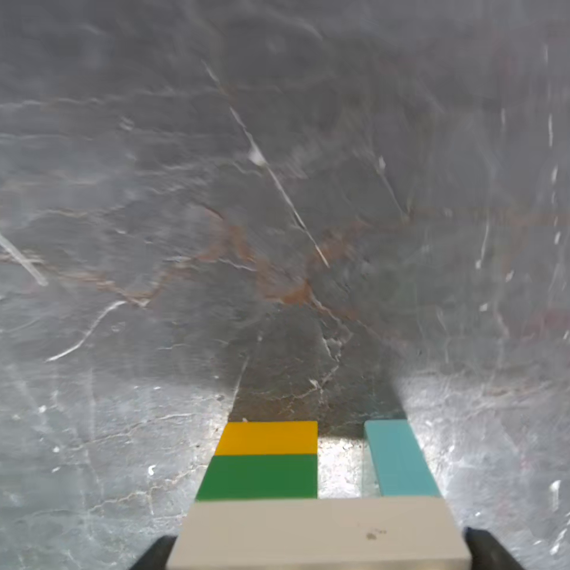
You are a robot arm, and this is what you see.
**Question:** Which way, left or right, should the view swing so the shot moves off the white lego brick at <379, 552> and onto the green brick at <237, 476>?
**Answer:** left

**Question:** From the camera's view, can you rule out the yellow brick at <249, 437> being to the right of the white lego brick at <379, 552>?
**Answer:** yes

